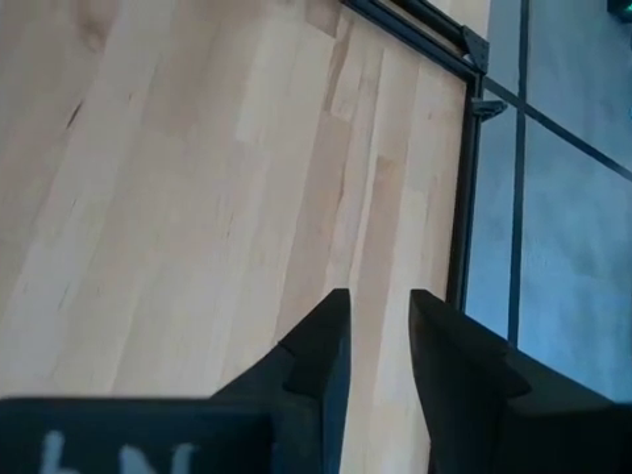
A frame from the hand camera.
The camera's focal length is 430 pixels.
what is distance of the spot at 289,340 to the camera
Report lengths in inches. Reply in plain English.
In this image, the depth of the spot at 289,340 is roughly 2.9in.

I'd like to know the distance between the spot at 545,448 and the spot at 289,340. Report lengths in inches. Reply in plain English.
The distance from the spot at 545,448 to the spot at 289,340 is 1.6in.

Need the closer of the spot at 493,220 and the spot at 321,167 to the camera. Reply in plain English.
In this photo, of the spot at 493,220 and the spot at 321,167, the one closer to the camera is the spot at 321,167.

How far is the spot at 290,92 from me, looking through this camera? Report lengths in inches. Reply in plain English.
The depth of the spot at 290,92 is 20.1in.

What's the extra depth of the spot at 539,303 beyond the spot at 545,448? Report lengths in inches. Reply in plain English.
The camera's distance to the spot at 539,303 is greater than its distance to the spot at 545,448 by 79.7in.

